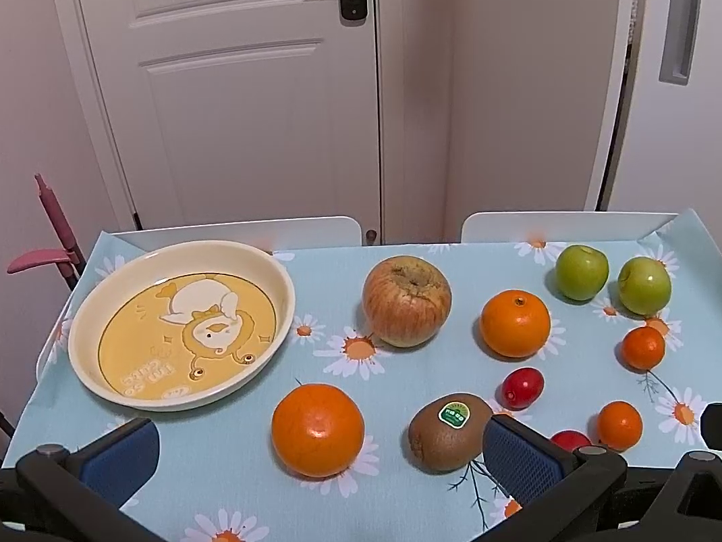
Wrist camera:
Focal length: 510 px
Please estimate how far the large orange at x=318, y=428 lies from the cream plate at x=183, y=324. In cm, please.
~19.1 cm
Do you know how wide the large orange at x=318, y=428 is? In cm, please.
~5.9 cm
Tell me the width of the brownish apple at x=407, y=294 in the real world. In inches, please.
~2.7 in
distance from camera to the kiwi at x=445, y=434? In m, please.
~0.304 m
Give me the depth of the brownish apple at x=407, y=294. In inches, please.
~14.6 in
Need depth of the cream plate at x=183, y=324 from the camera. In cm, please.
~44.1 cm
